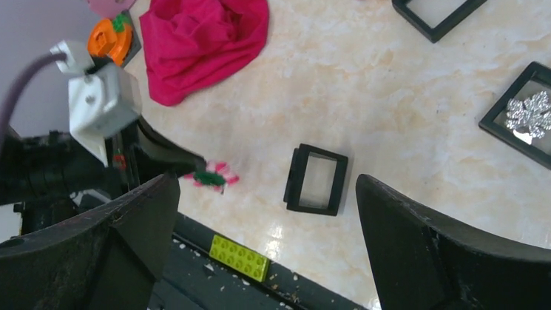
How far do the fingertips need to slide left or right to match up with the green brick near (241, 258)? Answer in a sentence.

For the fingers to line up with the green brick near (241, 258), the hand should shift 3.9 cm to the left.

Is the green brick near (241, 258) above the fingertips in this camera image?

No.

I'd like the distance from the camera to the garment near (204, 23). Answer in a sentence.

Along the camera's viewing axis, the garment near (204, 23) is 45.0 cm out.

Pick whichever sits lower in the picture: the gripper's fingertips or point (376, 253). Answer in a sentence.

Point (376, 253) is lower in the picture.

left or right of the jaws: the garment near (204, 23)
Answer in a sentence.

Compared with the jaws, the garment near (204, 23) is off to the left.

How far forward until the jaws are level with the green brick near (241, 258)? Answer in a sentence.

The green brick near (241, 258) lies ahead of the gripper tips, along the gripper axis, by 7.2 cm.

